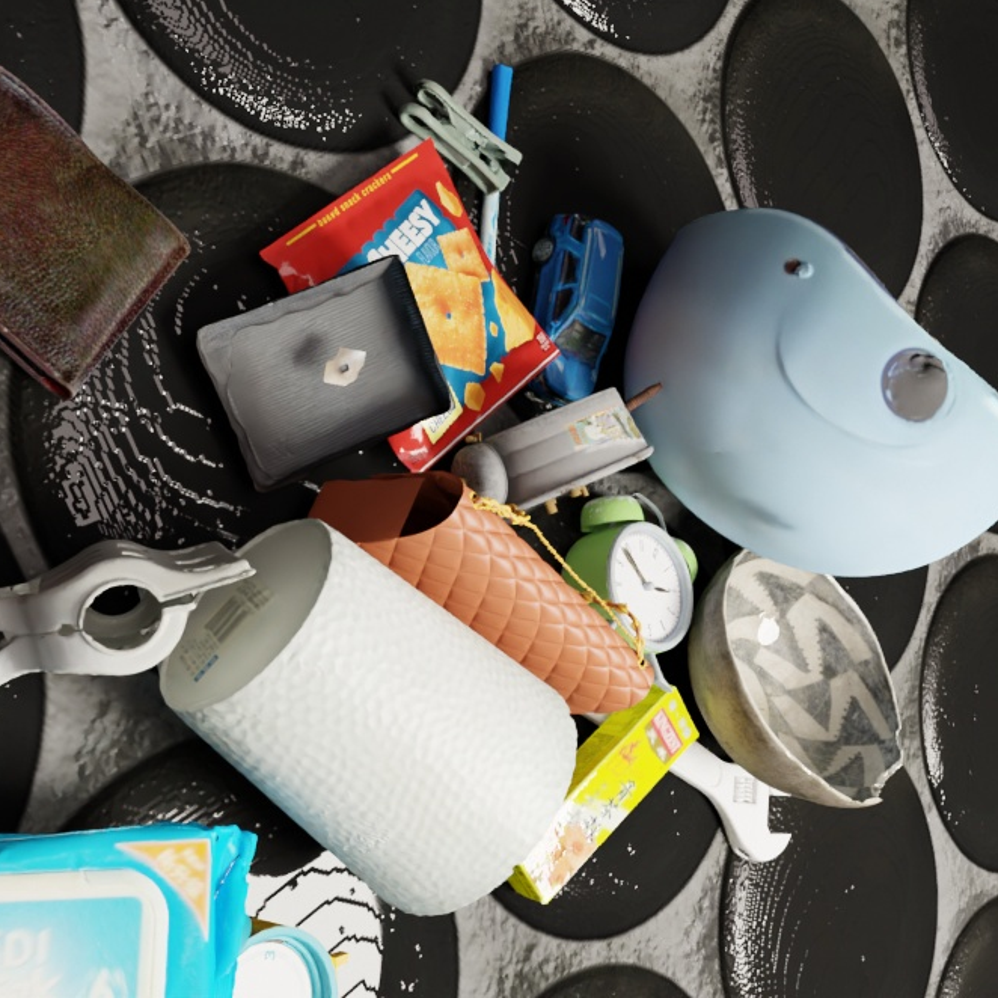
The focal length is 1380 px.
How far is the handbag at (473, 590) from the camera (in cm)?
71.8
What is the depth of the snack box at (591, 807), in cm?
81.5
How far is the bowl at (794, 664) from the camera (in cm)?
90.2
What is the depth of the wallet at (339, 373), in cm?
70.2
